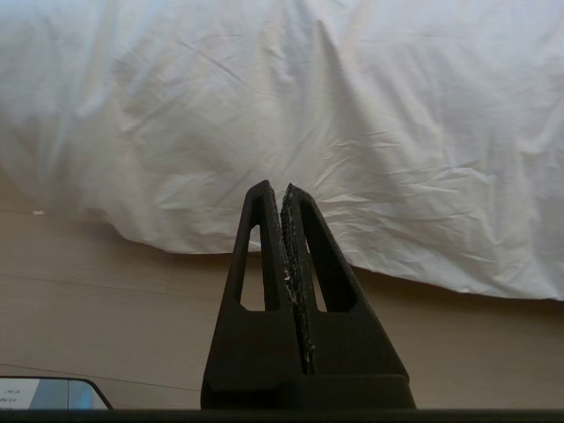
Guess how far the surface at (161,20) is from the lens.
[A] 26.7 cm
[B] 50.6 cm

[B] 50.6 cm

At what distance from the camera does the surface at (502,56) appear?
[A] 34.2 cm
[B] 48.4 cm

[B] 48.4 cm

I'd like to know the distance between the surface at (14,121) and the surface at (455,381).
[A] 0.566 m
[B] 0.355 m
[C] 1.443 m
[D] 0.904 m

[D] 0.904 m

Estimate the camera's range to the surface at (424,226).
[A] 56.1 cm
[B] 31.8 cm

[A] 56.1 cm

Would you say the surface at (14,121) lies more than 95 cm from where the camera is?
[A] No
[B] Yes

[A] No

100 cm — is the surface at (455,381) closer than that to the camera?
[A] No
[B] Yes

[B] Yes

